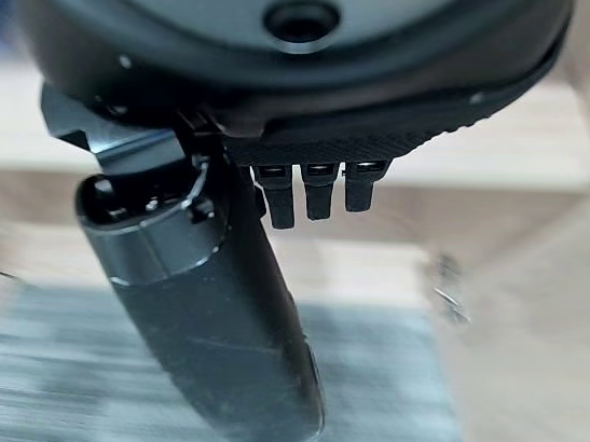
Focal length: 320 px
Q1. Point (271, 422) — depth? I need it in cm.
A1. 9.0

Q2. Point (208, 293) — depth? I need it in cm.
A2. 6.3

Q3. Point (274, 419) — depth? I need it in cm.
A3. 9.0

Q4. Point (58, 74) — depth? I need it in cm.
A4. 4.9

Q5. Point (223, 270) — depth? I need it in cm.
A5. 6.2

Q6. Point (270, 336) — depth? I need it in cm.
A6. 7.1

